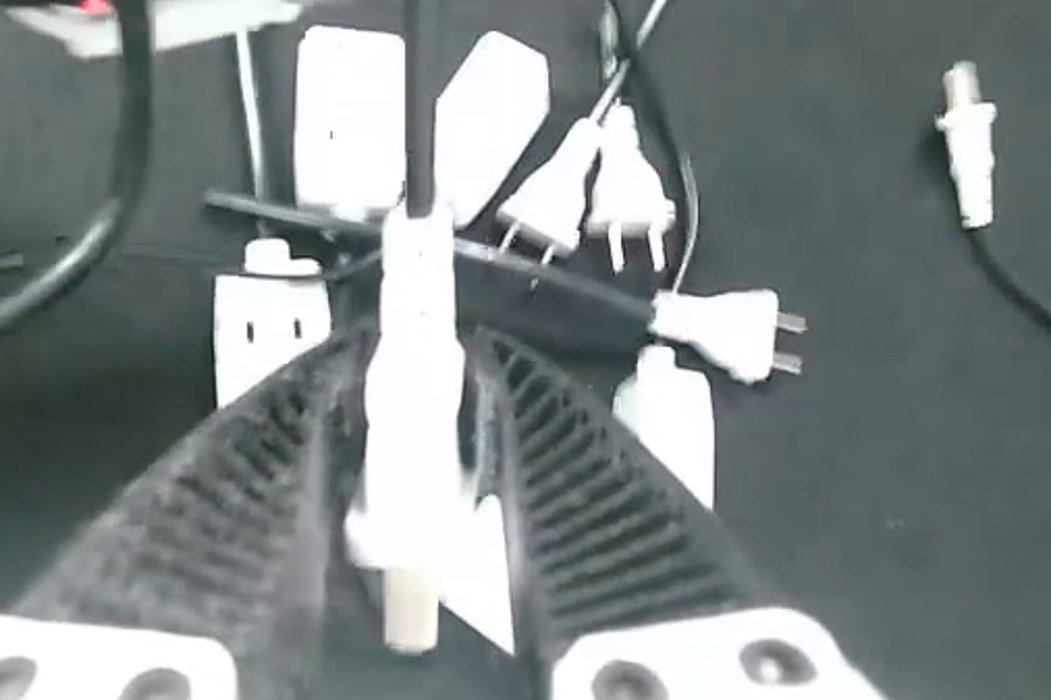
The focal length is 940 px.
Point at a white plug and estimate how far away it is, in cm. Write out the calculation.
Position in the image: (634, 208)
Edge pixels: (595, 184), (663, 194)
Apparent span = sqrt((663 - 595)**2 + (194 - 184)**2) = 69 px
True span ~ 2.1 cm
Distance = focal length * true span / apparent span = 940 * 2.1 / 69 = 28.6 cm
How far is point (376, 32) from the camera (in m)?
0.283
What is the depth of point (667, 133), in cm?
29.5
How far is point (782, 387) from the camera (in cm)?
28.6
